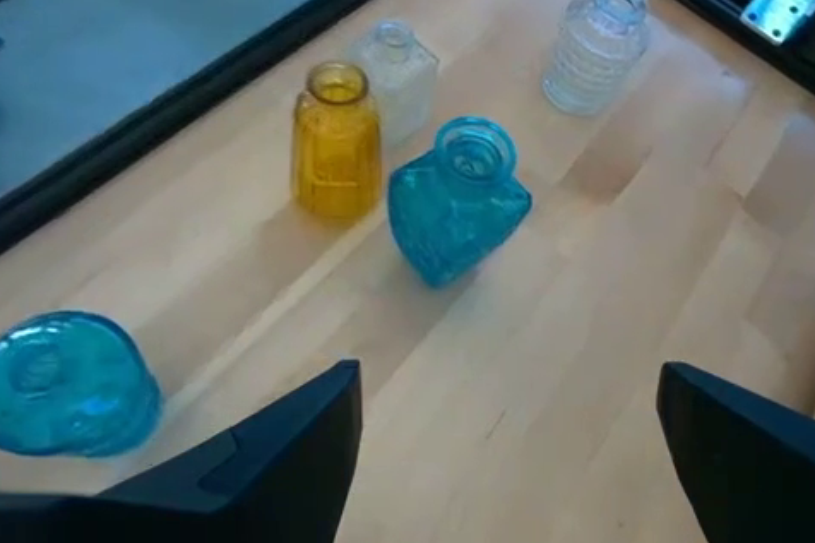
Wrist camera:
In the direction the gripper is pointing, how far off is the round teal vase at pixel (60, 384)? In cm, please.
12.2 cm
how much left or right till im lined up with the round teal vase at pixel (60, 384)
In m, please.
left 0.191 m
